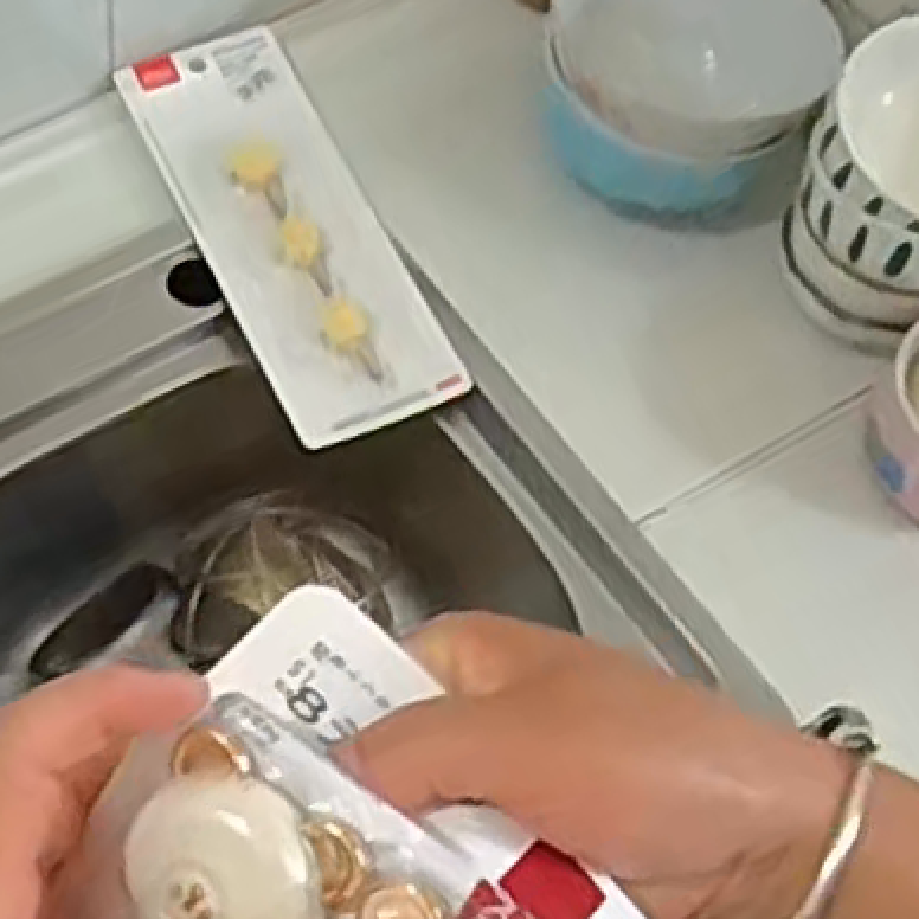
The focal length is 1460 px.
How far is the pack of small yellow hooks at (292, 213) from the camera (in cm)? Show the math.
Endpoints: (190, 46), (394, 424)
Real size ≈ 22.9 cm
Size in the image = sqrt((394 - 190)^2 + (424 - 46)^2) = 430 px
Distance = focal length * real size / size in the image = 1460 * 22.9 / 430 = 77.8 cm
